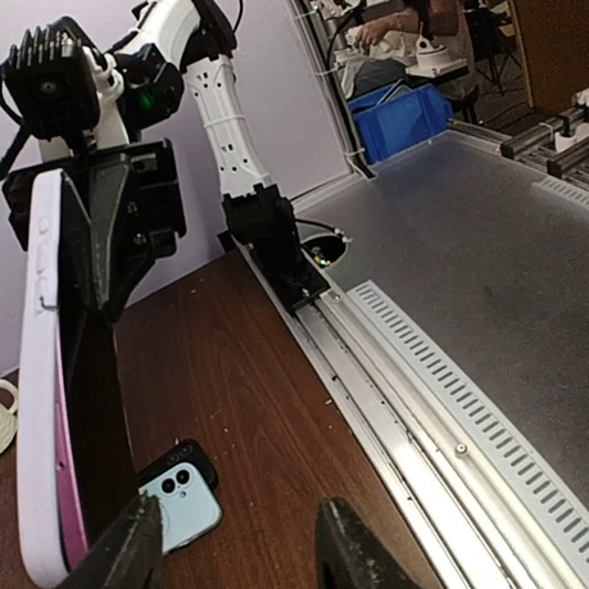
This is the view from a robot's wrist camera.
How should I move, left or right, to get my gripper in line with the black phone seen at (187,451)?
left
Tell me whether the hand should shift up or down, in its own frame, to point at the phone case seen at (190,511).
down
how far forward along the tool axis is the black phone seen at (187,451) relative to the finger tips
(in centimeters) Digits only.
27.9
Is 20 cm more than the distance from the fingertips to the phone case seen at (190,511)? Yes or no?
No
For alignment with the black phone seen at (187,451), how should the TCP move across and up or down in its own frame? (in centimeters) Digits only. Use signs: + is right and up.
(-5.6, -25.8)
